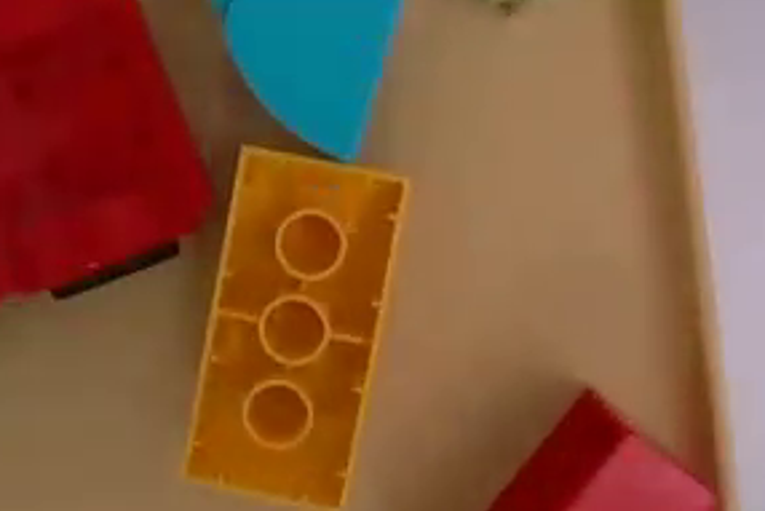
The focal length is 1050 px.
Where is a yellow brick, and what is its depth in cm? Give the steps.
Pixel: (295, 327)
Opposite edges: (261, 493), (327, 160)
Size in the image = √((327 - 261)² + (493 - 160)²) = 339 px
Physical size ≈ 6.5 cm
Distance = focal length · physical size / size in the image = 1050 · 6.5 / 339 = 20.1 cm
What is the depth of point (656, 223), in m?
0.211
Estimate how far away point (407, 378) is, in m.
0.218
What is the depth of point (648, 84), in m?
0.210
